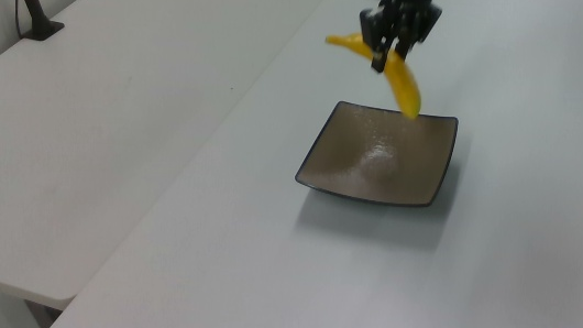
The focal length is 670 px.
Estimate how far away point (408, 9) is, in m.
0.941
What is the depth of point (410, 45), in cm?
98.9
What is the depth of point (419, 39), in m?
0.992
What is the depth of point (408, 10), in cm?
94.2
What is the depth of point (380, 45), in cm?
95.8
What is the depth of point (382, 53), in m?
0.971
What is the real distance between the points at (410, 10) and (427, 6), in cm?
3.0
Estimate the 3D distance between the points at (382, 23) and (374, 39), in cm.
3.9
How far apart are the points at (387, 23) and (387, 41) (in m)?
0.028
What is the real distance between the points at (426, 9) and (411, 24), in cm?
3.1
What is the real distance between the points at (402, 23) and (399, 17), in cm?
1.3
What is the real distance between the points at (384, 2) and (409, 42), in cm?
8.7
